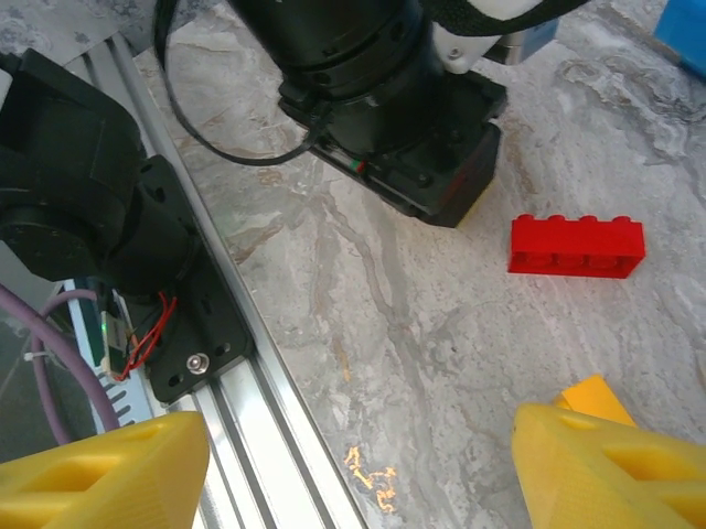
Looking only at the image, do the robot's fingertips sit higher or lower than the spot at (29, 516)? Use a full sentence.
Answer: The robot's fingertips are higher in the image.
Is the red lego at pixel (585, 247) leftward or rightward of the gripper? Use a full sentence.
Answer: To reach the red lego at pixel (585, 247), the hand has to go right.
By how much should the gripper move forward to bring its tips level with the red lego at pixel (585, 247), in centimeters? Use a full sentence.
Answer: The forward offset of the red lego at pixel (585, 247) from the gripper's fingertips along the gripper's pointing direction is 13 centimetres.
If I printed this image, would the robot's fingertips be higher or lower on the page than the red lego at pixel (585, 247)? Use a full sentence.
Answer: In the image, the robot's fingertips appear lower than the red lego at pixel (585, 247).
